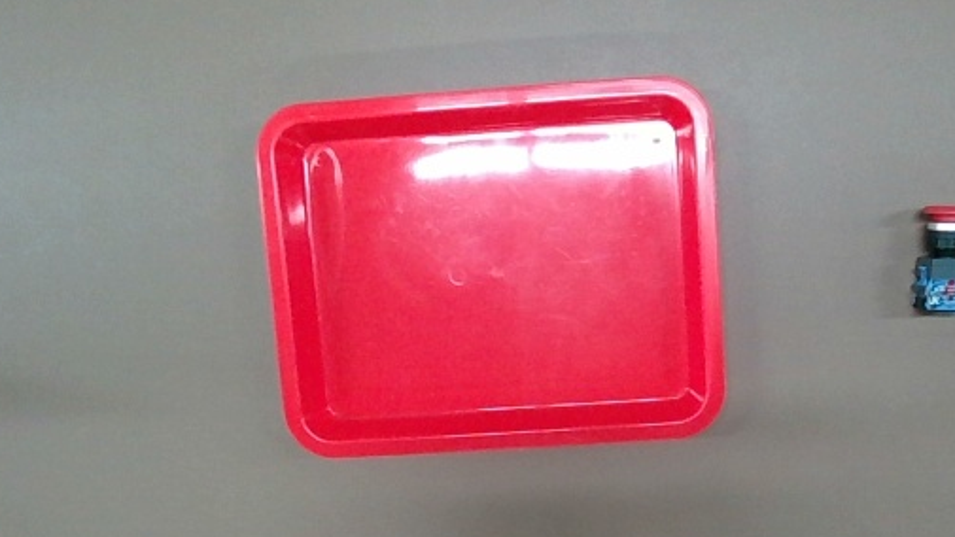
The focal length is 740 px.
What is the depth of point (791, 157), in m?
0.553
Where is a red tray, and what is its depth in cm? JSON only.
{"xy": [490, 265], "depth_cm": 56.7}
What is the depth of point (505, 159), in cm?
55.7
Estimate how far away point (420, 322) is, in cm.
57.3
